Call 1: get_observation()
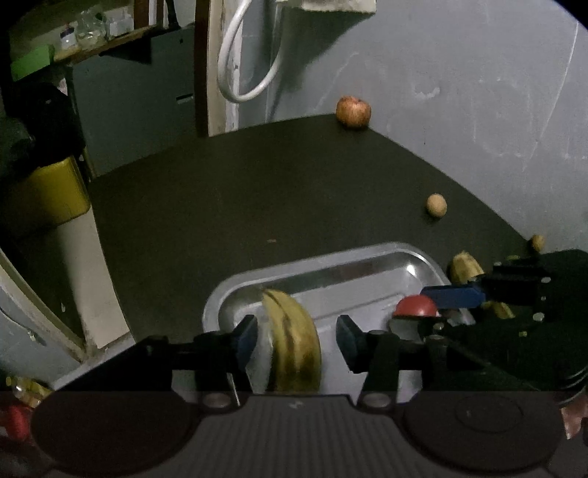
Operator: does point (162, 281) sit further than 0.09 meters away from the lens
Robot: Yes.
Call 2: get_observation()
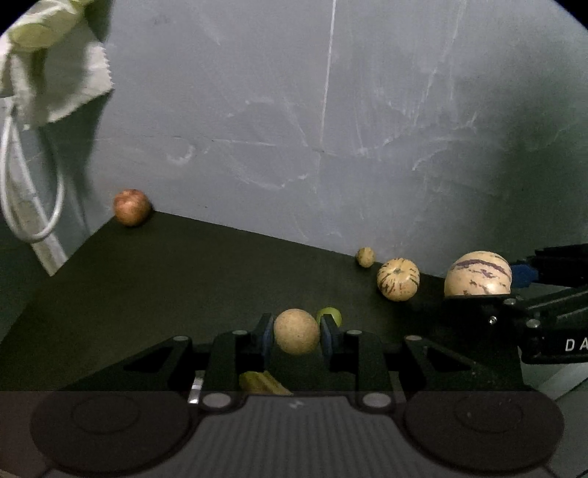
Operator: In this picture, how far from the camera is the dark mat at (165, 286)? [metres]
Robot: 0.319
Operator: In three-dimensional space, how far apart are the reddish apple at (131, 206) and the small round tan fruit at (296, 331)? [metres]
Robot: 0.373
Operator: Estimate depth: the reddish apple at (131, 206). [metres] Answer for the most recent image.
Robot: 0.372
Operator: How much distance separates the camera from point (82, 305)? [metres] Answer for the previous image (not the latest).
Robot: 0.864
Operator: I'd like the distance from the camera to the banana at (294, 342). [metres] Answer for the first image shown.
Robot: 0.154
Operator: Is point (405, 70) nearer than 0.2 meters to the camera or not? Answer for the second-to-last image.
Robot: No.
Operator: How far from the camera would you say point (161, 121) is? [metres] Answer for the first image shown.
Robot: 0.833
